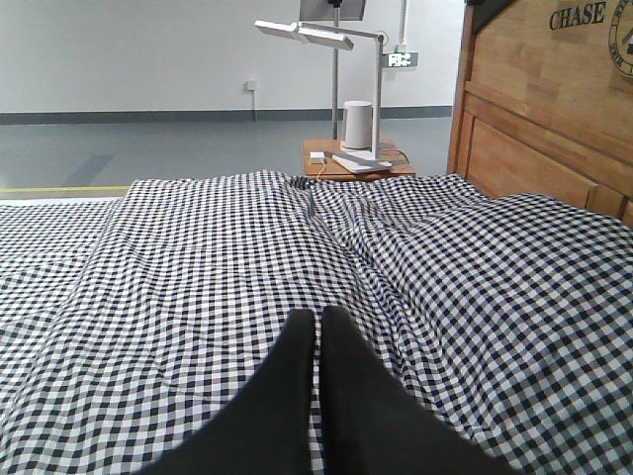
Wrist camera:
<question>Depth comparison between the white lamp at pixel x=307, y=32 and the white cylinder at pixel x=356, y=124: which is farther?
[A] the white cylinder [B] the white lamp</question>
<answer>A</answer>
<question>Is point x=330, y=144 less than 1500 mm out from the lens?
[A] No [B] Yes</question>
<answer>A</answer>
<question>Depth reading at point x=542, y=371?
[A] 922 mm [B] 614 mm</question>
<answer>B</answer>
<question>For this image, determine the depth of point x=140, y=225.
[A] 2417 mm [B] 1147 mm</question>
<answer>B</answer>
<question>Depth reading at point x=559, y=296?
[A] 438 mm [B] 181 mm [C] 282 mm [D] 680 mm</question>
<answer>D</answer>
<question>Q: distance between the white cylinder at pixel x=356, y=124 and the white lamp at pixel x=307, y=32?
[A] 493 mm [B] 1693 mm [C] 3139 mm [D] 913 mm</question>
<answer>A</answer>
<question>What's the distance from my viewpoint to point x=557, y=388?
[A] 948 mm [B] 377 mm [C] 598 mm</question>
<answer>C</answer>
